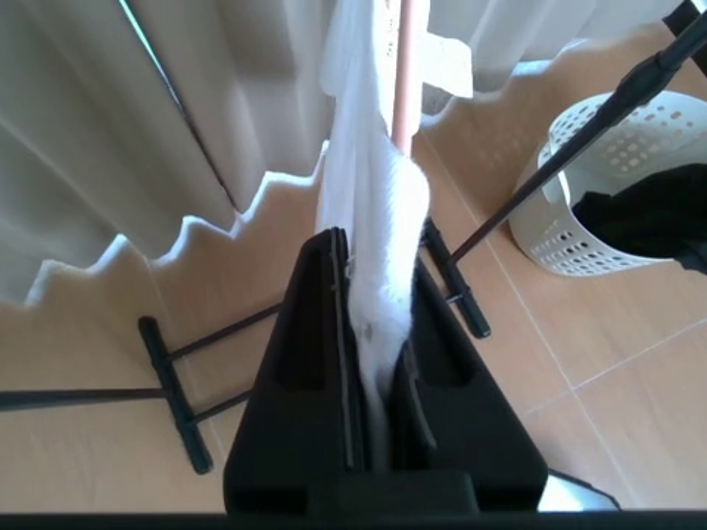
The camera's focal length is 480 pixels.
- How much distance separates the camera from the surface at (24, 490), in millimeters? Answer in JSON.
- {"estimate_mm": 1046}
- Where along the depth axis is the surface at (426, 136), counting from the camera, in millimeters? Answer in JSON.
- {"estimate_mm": 1359}
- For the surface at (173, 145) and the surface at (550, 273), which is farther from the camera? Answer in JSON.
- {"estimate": "surface at (550, 273)"}
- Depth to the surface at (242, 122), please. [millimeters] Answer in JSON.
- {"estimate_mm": 912}
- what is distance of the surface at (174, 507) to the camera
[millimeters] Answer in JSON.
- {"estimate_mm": 1060}
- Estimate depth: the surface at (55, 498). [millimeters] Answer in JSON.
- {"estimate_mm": 1047}
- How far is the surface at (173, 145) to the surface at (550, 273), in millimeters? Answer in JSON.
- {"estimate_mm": 975}
